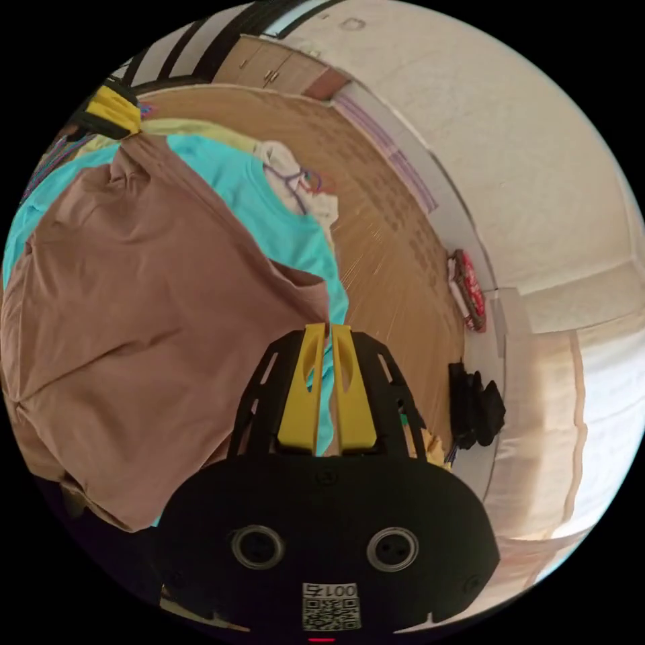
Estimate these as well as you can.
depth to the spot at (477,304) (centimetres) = 112
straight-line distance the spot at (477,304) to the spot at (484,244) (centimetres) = 63
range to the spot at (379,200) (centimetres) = 72
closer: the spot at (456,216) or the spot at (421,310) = spot at (421,310)
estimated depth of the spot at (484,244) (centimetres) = 120
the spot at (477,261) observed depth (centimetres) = 132
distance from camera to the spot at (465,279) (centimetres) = 107
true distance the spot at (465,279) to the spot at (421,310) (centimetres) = 73
